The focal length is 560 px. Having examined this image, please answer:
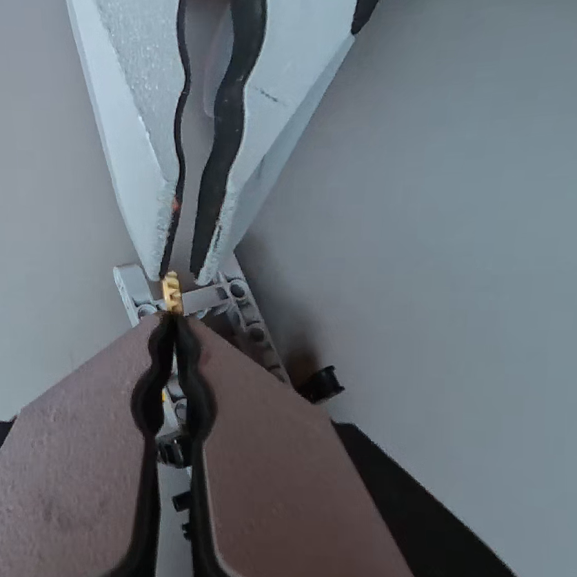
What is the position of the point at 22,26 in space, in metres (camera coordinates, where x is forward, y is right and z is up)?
(0.231, -0.112, 0.107)

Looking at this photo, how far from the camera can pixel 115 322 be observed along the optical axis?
0.606 ft

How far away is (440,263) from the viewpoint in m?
0.211

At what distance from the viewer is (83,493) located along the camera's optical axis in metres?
0.074

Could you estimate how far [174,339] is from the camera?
12.9 cm

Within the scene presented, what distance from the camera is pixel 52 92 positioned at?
0.220 metres

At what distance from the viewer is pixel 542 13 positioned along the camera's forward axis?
0.858 feet

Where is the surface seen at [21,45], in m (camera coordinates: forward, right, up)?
(0.227, -0.112, 0.098)

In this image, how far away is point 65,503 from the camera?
71 mm

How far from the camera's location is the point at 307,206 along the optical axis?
213 millimetres

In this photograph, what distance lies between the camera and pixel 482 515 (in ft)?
0.579
